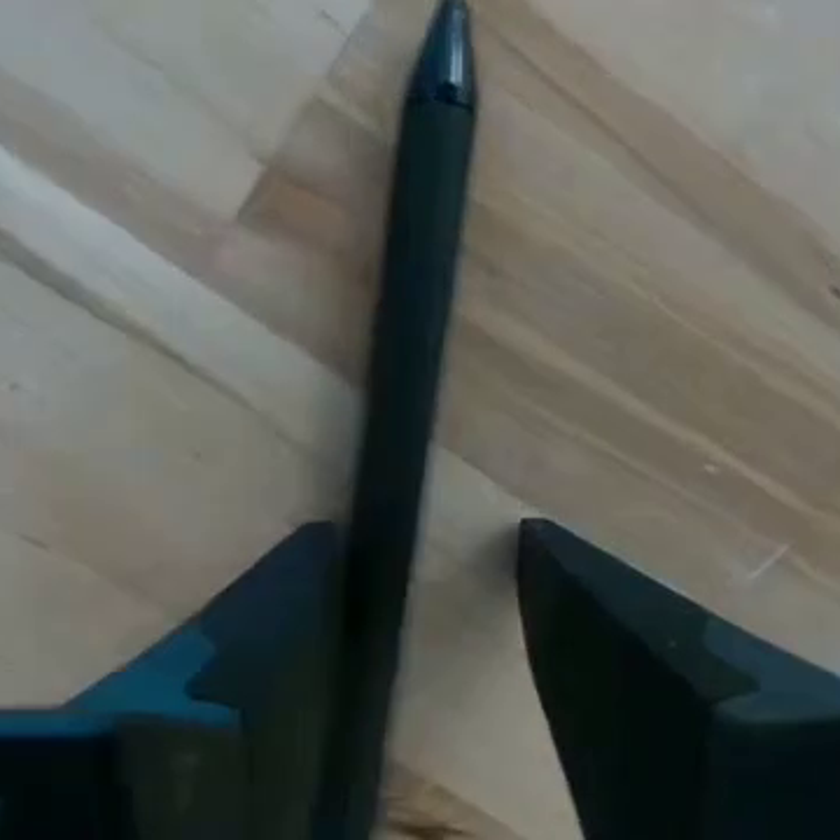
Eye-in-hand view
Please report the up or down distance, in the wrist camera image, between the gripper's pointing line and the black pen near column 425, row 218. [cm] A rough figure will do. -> up 5 centimeters
